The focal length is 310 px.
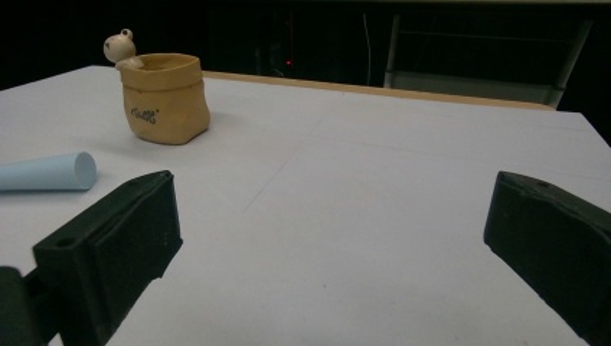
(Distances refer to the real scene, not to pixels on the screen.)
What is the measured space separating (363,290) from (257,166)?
0.152 metres

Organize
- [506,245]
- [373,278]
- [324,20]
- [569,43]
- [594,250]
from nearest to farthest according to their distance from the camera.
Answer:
1. [594,250]
2. [506,245]
3. [373,278]
4. [569,43]
5. [324,20]

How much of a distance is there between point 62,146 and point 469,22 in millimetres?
1661

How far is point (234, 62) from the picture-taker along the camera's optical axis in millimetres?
1565

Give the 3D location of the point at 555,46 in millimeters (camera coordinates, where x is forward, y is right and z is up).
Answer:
(1343, 1083, 544)

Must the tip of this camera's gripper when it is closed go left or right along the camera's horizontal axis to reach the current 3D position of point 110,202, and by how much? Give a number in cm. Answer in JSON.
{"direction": "left", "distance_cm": 5.2}

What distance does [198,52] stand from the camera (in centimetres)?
142.3

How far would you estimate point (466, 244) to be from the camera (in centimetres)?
20.4

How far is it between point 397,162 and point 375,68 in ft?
4.787

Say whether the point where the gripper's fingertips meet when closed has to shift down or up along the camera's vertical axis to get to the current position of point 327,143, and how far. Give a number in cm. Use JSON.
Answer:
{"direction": "up", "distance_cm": 3.7}

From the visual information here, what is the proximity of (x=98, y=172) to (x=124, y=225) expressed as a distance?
0.859ft

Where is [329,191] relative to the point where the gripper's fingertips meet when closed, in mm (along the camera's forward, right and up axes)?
(141, 11, -8)

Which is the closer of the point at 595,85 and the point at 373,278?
the point at 373,278

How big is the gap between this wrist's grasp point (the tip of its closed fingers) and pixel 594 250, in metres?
0.071

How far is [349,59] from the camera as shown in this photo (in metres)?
1.677

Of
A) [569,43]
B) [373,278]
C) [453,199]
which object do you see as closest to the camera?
[373,278]

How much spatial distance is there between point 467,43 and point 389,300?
5.436 feet

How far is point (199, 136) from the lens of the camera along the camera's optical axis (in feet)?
1.110

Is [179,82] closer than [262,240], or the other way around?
[262,240]

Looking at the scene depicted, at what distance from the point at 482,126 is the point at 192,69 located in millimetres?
319

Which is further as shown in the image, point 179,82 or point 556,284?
point 179,82

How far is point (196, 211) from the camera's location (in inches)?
9.15

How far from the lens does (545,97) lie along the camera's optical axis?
4.581 feet

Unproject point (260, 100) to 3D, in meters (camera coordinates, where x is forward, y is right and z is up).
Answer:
(0.431, -0.062, 0.100)

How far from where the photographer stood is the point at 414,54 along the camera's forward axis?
1.595 m

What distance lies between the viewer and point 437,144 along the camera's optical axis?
1.045ft

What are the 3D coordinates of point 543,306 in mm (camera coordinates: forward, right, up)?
(167, 128, -72)
